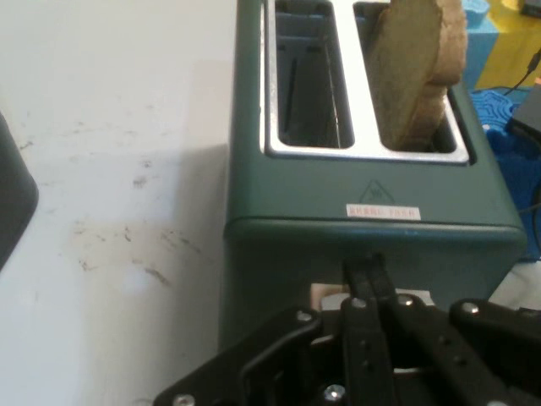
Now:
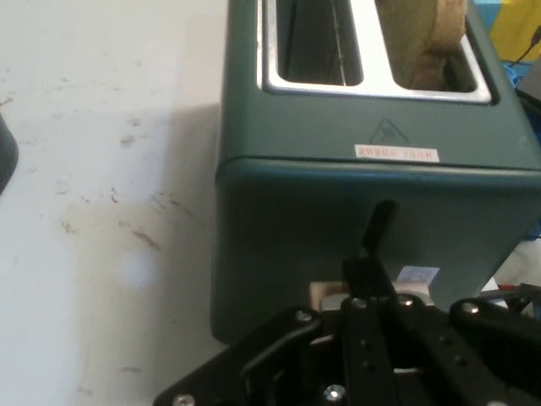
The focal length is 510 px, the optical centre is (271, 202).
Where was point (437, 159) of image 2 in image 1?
[419, 217]
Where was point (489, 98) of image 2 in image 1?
[467, 158]
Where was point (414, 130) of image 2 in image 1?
[399, 190]
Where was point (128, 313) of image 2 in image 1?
[141, 347]
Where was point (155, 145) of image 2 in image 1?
[165, 186]
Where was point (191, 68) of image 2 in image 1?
[199, 111]
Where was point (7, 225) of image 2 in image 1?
[28, 264]
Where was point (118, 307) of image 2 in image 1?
[132, 341]
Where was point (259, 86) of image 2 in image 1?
[262, 150]
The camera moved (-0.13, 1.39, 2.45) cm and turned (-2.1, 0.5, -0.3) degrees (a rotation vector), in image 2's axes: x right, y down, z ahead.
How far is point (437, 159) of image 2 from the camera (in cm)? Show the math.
Match in image 1: (419, 217)
Lens distortion: small
With the camera's turn undone = (419, 217) rotated by (2.1, -0.5, 0.3) degrees = (414, 199)
Shift in y = 199 - 159 = 40 px
Pixels from centre = 199 - 202 = -3 px
Depth = (focal length * move down - pixels from centre * move ahead) / shift = (510 * 1.39 - (-3) * 2.45) / 40 = (708.9 - (-7.35)) / 40 = 716.25 / 40 = 17.9 cm
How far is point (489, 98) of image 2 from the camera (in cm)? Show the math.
Match in image 1: (467, 158)
Lens distortion: small
With the camera's turn undone = (467, 158) rotated by (2.1, -0.5, 0.3) degrees = (463, 140)
Shift in y = 140 - 98 = 42 px
Pixels from centre = 140 - 202 = -62 px
Depth = (focal length * move down - pixels from centre * move ahead) / shift = (510 * 1.39 - (-62) * 2.45) / 42 = (708.9 - (-151.9)) / 42 = 860.8 / 42 = 20.5 cm
